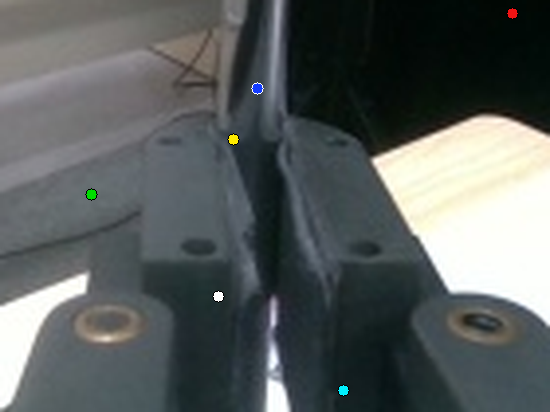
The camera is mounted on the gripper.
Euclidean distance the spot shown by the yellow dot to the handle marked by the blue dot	0.8 centimeters
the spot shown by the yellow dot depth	10.2 centimeters
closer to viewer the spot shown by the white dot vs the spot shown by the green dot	the spot shown by the white dot
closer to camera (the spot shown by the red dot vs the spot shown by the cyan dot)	the spot shown by the cyan dot
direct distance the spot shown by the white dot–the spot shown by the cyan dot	1.5 centimeters
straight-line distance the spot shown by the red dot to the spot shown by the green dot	91.0 centimeters
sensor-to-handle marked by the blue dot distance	9.8 centimeters
